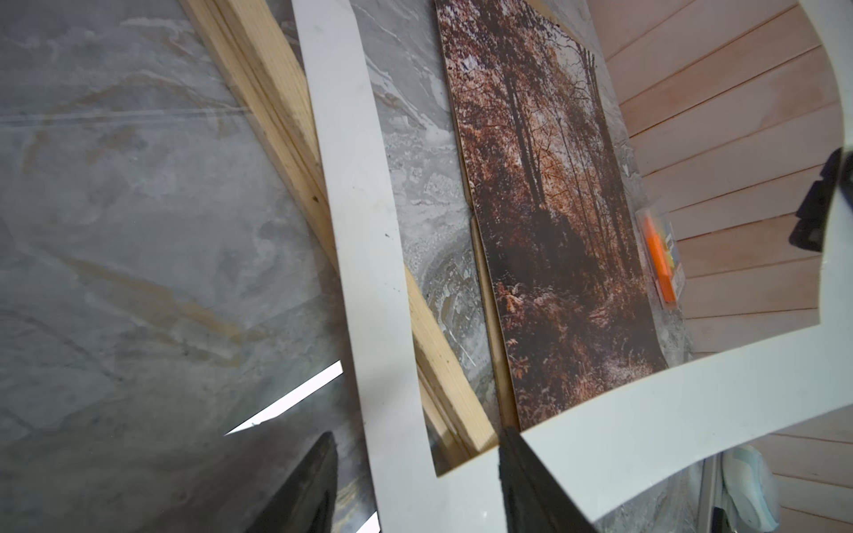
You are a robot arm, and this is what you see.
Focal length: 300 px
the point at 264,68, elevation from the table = 1.8 cm
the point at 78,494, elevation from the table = 0.0 cm
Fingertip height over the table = 3.6 cm
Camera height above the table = 11.8 cm
